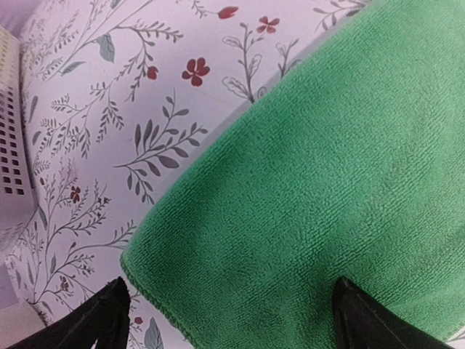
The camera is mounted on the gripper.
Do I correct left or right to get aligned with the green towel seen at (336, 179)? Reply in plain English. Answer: Right, as far as I can tell.
